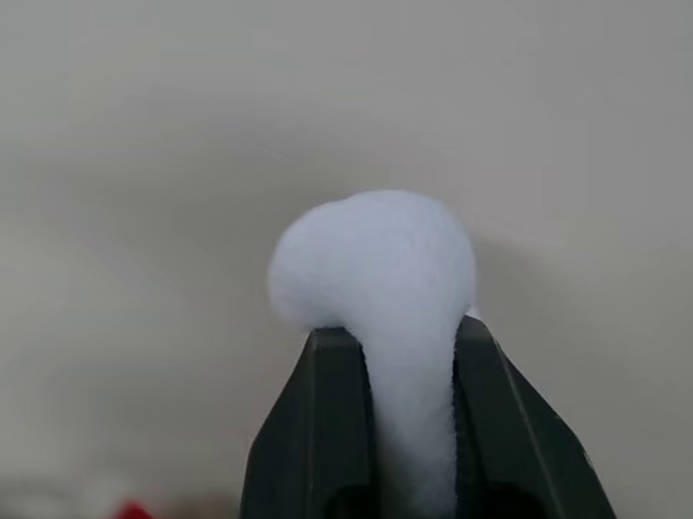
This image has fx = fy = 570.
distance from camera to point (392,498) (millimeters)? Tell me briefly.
About 65 mm from the camera.
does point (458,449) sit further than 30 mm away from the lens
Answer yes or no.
yes
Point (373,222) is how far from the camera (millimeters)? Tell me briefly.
79 mm or so.
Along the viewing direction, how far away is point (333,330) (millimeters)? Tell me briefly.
It's roughly 78 mm from the lens.
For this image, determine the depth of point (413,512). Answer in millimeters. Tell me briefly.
About 65 mm from the camera.
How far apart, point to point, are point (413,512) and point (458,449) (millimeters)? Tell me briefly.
~9 mm
